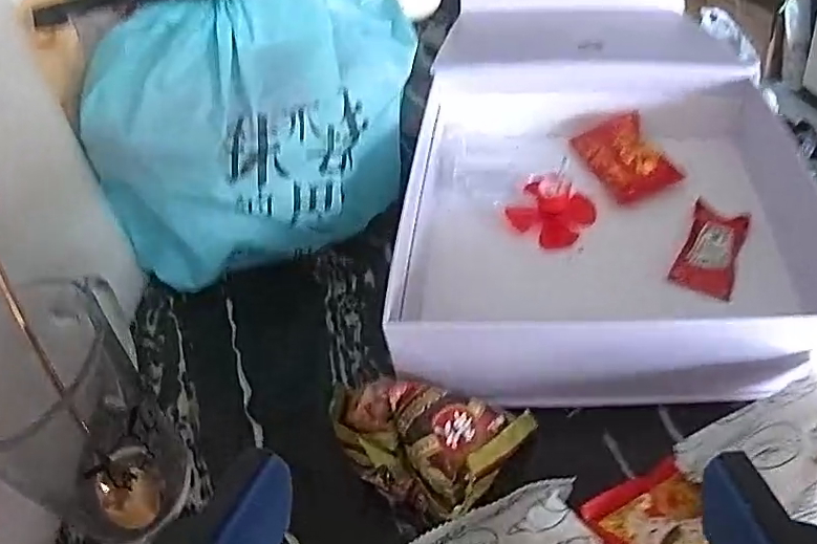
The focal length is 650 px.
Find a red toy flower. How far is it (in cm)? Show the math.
Position in the image: (547, 214)
Edge pixels: (531, 236), (573, 186)
Span in pixels = sqrt((573 - 531)**2 + (236 - 186)**2) = 65 px
True span ~ 4.0 cm
Distance from the camera = focal length * true span / span in pixels = 650 * 4.0 / 65 = 40.0 cm
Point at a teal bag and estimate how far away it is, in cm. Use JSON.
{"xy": [246, 138], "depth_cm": 29.1}
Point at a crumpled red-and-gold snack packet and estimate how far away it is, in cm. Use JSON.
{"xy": [430, 442], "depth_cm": 23.7}
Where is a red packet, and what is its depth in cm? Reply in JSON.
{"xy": [661, 531], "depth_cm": 23.0}
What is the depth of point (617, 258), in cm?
36.5
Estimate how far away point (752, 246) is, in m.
0.365
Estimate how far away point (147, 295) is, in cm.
36.9
